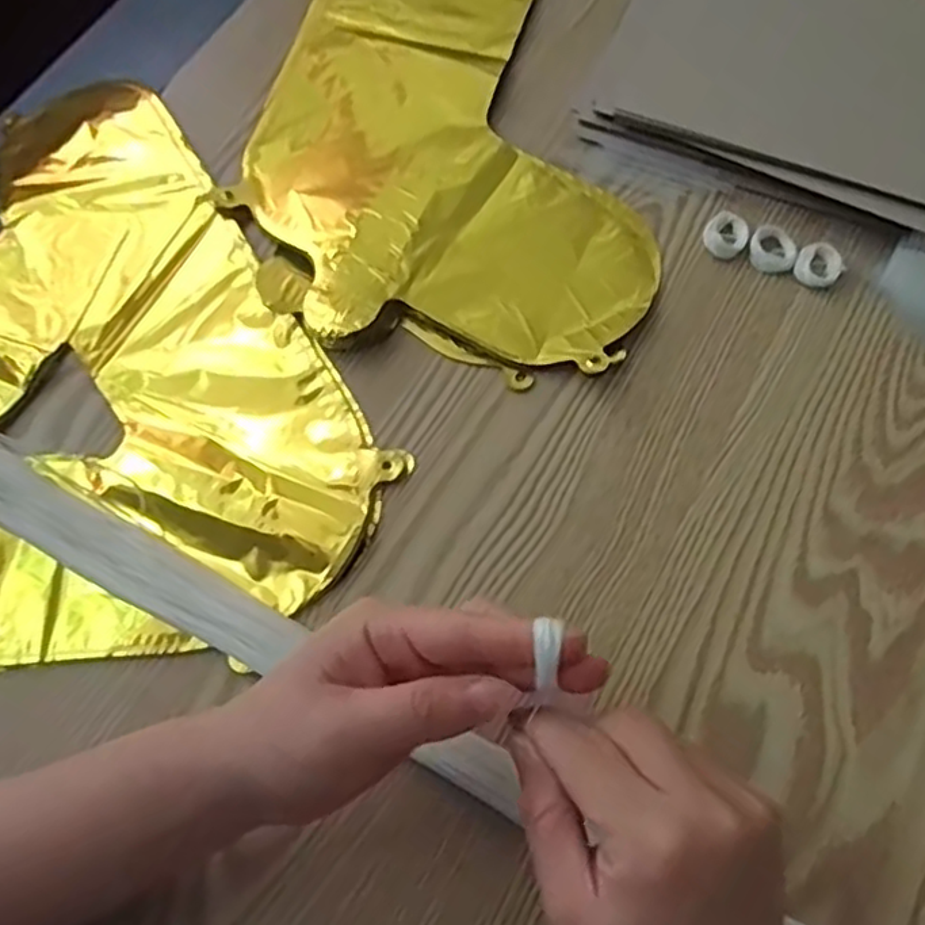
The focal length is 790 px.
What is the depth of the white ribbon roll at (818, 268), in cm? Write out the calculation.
Opposite edges: (793, 266), (845, 266)
Physical size ≈ 2.8 cm
Size in pixels = 845 − 793 = 52 px
Depth = focal length × physical size / size in pixels = 790 × 2.8 / 52 = 42.5 cm
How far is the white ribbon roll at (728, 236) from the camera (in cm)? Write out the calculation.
Opposite edges: (725, 210), (725, 261)
Physical size ≈ 2.8 cm
Size in pixels = 261 − 210 = 51 px
Depth = focal length × physical size / size in pixels = 790 × 2.8 / 51 = 43.4 cm
